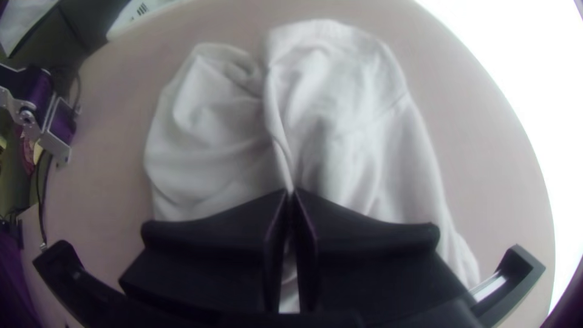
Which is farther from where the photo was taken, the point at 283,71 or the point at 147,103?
the point at 147,103

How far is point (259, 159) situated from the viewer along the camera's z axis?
0.474 feet

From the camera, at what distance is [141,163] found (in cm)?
16.2

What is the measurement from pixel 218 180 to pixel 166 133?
67 millimetres

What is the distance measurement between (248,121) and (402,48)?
0.685 feet

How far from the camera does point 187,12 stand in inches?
11.56

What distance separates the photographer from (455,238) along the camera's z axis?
0.367ft

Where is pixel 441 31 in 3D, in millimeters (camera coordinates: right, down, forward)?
(252, -182, 248)

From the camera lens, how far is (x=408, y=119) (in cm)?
15.3

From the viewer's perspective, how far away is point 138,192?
0.489 feet

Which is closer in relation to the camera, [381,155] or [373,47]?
[381,155]

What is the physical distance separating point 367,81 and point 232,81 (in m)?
0.119

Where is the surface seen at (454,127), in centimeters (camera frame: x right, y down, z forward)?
(16.5, -1.2, 16.5)

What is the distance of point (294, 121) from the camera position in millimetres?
145

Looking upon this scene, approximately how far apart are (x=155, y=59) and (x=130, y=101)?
7.3 cm

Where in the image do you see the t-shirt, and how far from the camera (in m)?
(357, 140), 0.140 m

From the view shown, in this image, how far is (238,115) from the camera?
161mm

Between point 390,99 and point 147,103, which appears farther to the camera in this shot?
point 147,103
